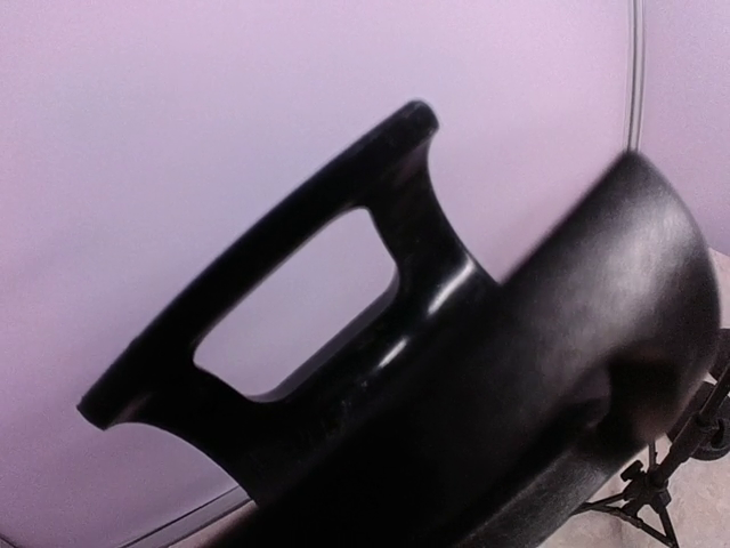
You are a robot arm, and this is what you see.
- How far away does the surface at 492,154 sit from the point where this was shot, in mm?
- roughly 430 mm
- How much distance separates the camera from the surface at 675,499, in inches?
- roughly 10.7 in
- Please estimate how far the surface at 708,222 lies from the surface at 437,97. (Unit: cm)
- roughly 73.0 cm
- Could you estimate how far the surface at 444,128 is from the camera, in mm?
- roughly 370 mm
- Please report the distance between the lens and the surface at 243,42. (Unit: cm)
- roughly 23.4 cm
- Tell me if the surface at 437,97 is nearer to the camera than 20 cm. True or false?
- false
